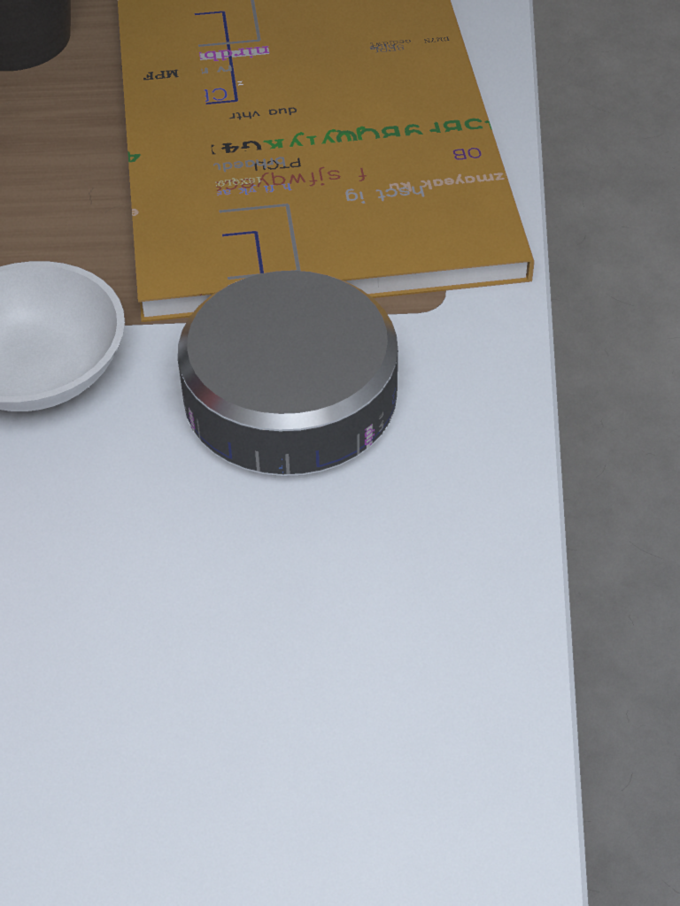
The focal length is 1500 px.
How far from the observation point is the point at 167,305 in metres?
0.629

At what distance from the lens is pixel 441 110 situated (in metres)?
0.701

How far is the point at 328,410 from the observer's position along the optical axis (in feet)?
1.813

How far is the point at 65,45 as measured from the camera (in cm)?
75.8

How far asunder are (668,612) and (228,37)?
75.9cm

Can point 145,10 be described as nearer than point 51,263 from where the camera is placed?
No

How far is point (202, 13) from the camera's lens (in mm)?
755

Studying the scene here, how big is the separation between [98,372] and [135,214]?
0.105m

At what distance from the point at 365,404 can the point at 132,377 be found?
0.109m

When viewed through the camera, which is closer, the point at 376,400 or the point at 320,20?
the point at 376,400

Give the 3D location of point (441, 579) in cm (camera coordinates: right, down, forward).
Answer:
(3.7, 4.6, 54.4)

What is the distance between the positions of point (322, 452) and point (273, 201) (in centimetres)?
14.9

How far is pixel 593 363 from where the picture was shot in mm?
1519

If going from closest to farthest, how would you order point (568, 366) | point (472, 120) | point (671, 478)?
point (472, 120), point (671, 478), point (568, 366)

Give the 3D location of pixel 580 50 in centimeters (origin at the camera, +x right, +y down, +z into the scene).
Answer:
(29.9, -50.0, 186.4)

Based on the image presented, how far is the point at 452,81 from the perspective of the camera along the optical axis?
2.346ft

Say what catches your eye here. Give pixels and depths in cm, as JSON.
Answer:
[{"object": "can", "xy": [289, 372], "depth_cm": 56.4}]

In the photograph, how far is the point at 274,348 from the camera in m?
0.572
